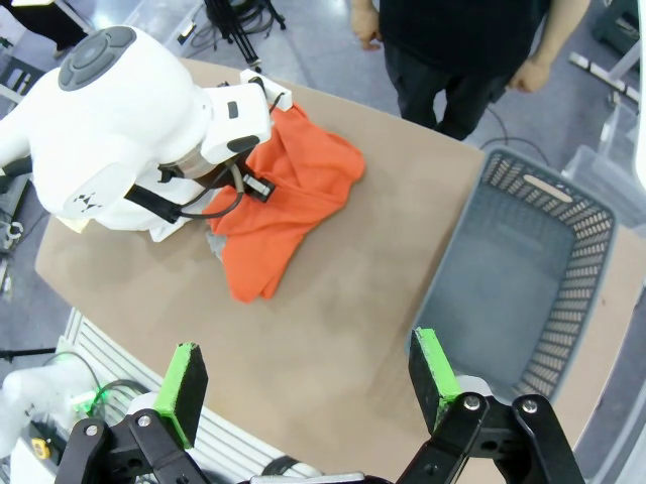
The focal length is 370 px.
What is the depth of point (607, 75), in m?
1.318
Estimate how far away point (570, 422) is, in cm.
47.5
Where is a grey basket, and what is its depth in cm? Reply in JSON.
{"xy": [525, 283], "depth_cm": 52.1}
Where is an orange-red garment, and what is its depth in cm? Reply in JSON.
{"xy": [284, 197], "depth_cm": 52.6}
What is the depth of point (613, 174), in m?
1.188
